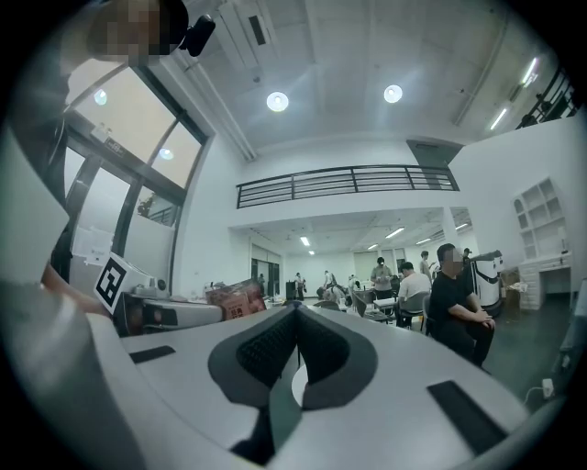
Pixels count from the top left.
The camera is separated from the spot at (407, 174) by 2.95 meters.
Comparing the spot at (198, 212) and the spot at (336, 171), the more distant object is the spot at (336, 171).
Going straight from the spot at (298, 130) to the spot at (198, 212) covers 3.52 meters.
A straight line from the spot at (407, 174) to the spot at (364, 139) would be 1.77 meters long.
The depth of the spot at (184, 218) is 2.24 meters.
